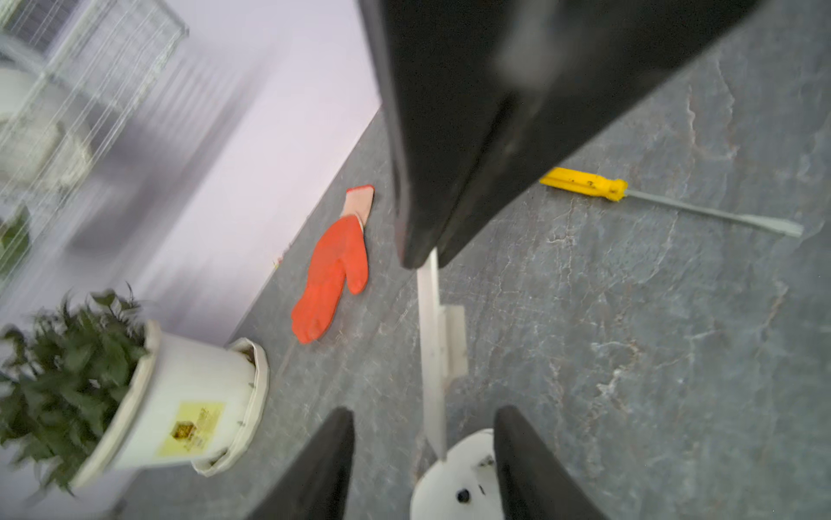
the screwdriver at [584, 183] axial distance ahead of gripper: 17.6 cm
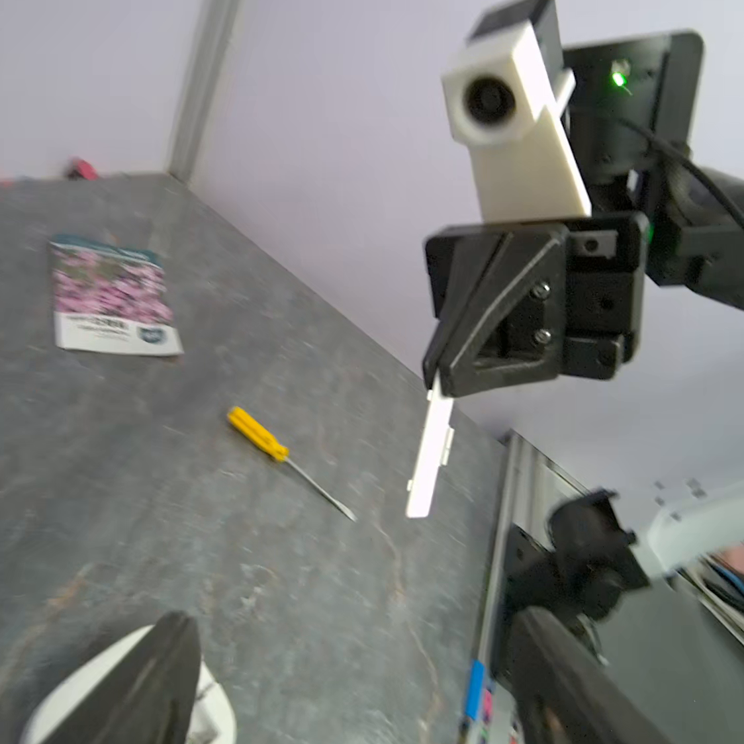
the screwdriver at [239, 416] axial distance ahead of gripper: 31.9 cm
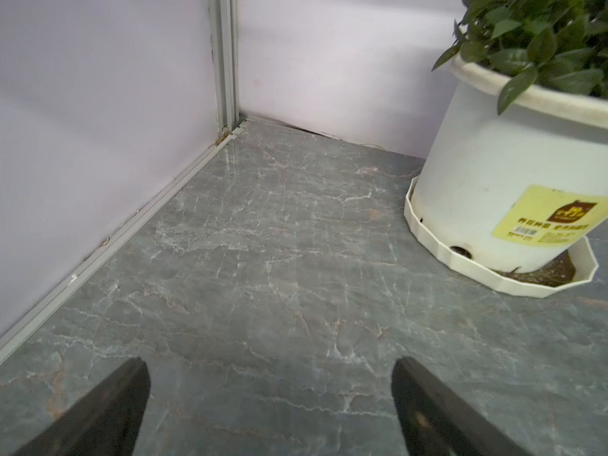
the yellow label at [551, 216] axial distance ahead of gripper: 11.1 cm
